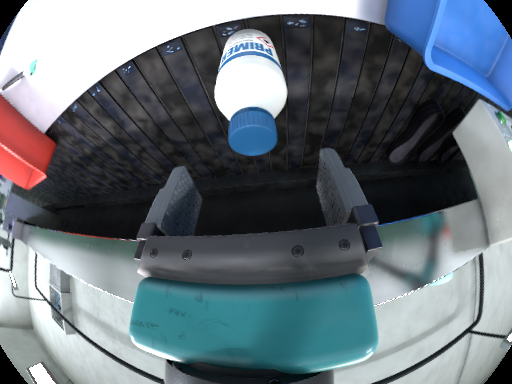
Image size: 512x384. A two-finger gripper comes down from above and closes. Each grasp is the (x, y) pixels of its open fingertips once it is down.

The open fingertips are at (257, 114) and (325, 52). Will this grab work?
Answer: No

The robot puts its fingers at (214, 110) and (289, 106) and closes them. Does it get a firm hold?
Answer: Yes

